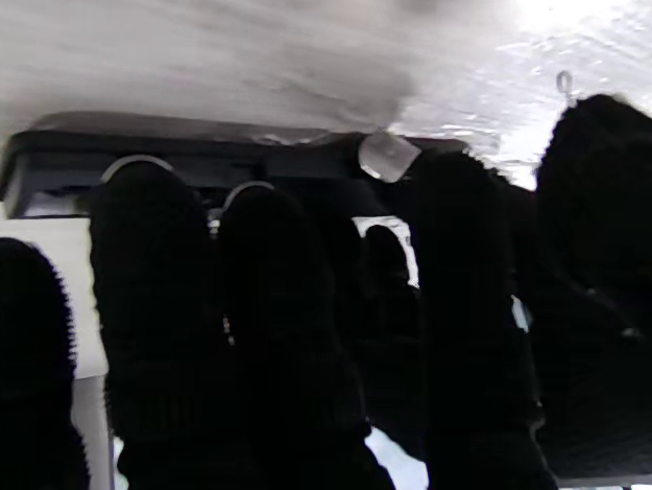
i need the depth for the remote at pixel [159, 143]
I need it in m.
0.141 m
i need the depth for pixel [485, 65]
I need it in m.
0.148 m
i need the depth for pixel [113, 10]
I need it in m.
0.099 m
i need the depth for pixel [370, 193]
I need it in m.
0.170 m
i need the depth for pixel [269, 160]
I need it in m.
0.154 m
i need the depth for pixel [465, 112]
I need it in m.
0.172 m
